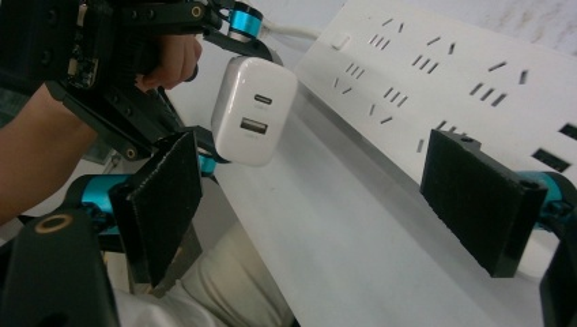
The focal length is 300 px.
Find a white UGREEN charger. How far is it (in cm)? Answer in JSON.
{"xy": [259, 86], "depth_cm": 12.8}
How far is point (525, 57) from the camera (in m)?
0.14
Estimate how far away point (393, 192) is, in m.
0.19
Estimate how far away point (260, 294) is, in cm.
41.0
